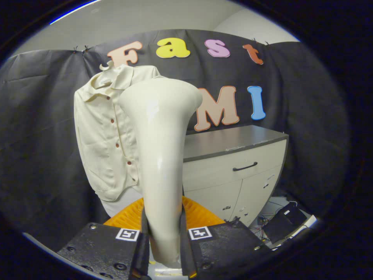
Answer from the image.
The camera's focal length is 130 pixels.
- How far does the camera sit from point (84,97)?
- Roughly 364 millimeters.
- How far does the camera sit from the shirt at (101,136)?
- Roughly 404 millimeters.
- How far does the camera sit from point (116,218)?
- Roughly 73 millimeters.
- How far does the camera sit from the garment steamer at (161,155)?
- Roughly 91 millimeters.
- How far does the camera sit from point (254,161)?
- Roughly 460 millimeters.
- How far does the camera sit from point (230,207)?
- Roughly 526 millimeters.
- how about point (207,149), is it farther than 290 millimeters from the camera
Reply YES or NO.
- YES.
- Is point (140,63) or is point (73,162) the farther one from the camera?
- Point (140,63).
